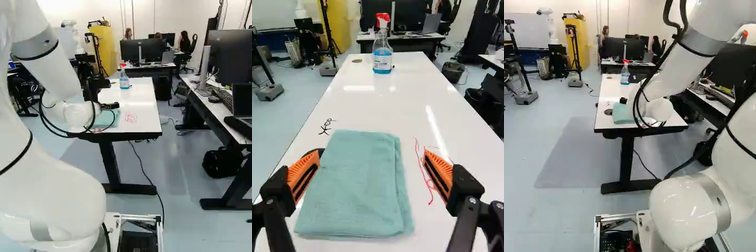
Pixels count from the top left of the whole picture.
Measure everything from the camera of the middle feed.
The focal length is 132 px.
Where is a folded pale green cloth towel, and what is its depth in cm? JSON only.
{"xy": [358, 185], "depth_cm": 26.8}
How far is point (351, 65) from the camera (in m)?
0.875
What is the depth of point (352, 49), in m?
4.309
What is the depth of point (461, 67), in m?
1.892
